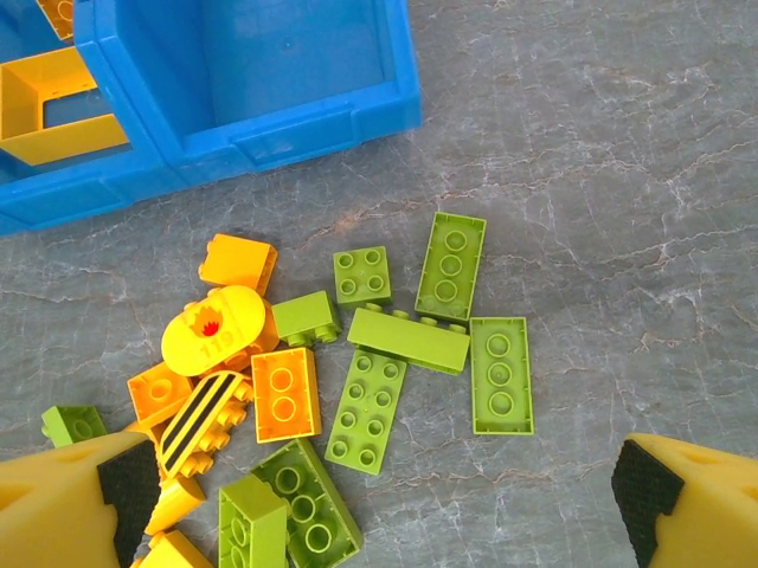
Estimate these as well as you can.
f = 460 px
To place the smaller orange brick at (288, 413) at the green brick at (501, 385), the robot would have to move it horizontally to the right in the image.
To place the smaller orange brick at (288, 413) at the lime-green plastic oblong brick at (456, 239), the robot would have to move it horizontally to the right in the image.
the on-screen vertical direction for getting the smaller orange brick at (288, 413) to the lime-green plastic oblong brick at (456, 239) is up
